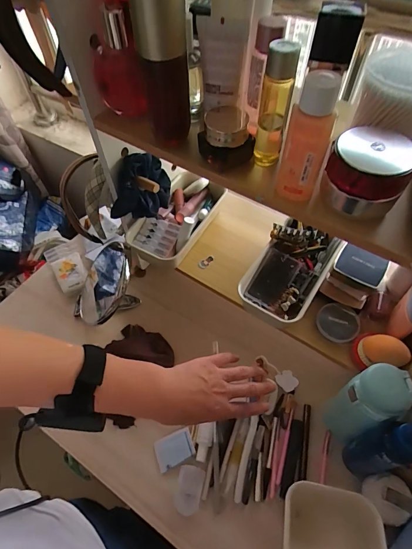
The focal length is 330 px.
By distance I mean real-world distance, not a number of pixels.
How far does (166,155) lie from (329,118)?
0.179 meters

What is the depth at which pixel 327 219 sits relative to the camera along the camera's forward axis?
309mm

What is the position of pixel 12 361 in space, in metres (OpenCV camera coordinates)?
(-0.176, 0.079, 0.298)

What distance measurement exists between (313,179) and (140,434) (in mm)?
436

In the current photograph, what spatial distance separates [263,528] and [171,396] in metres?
0.234

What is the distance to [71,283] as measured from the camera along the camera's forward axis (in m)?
0.621

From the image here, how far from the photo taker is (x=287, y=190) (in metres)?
0.309

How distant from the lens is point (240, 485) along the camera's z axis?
454 mm

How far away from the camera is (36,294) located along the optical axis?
641mm

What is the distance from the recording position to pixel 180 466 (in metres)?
0.470

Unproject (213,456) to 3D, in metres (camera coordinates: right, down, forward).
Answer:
(0.012, 0.265, 0.480)

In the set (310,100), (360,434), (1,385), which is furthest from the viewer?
(360,434)

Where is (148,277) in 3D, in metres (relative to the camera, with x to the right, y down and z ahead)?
(-0.117, 0.005, 0.666)

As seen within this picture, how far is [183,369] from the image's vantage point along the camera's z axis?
15.56 inches

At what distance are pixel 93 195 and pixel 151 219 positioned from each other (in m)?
0.099

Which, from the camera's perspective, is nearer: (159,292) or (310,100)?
(310,100)

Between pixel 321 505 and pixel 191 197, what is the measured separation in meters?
0.489

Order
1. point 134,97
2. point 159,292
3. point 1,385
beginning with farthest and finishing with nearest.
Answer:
point 159,292 > point 134,97 > point 1,385

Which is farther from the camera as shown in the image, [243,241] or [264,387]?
[243,241]

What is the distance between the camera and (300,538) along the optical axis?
1.254 feet

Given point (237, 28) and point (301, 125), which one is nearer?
point (301, 125)

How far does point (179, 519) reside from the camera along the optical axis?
44.8cm

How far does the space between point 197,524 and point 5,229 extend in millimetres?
738
